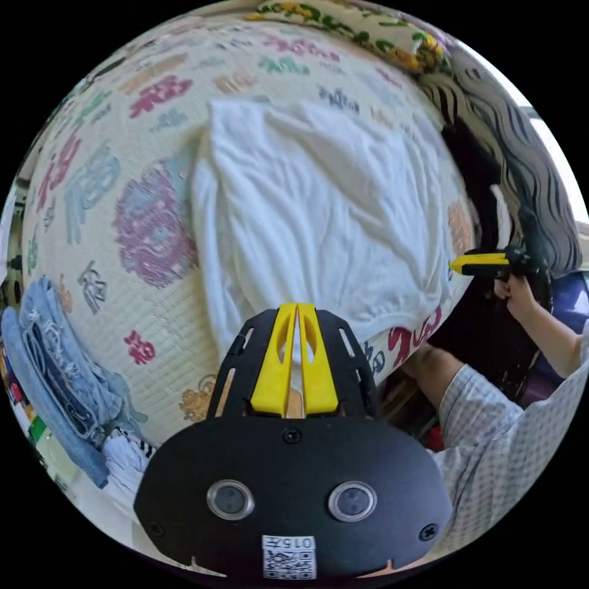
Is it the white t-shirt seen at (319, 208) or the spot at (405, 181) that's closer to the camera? the white t-shirt seen at (319, 208)
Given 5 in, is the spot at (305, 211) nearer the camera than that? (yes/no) no
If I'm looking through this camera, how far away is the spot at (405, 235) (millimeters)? 246 mm
